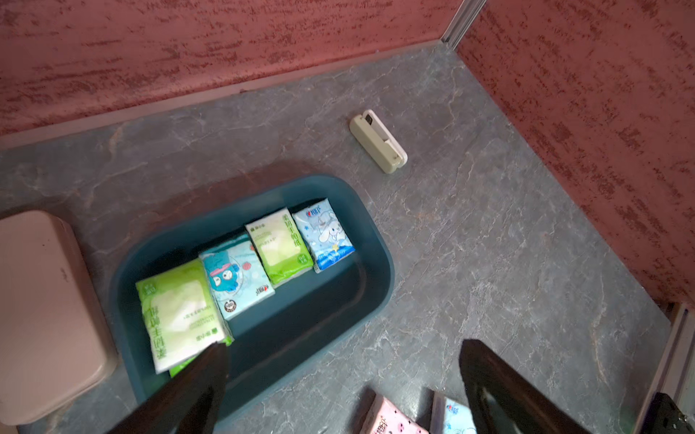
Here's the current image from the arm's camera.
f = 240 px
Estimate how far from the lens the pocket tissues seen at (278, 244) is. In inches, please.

11.0

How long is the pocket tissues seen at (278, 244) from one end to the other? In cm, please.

7.5

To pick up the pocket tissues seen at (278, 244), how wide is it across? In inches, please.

2.0

